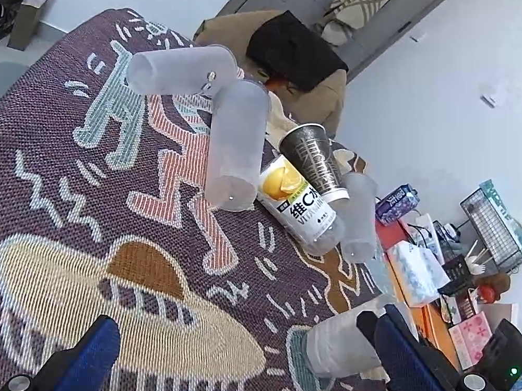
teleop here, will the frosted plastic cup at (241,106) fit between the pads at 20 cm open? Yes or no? yes
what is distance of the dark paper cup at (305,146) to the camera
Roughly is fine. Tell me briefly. It's about 50 cm away.
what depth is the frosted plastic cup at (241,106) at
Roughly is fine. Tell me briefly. I'd say 40 cm.
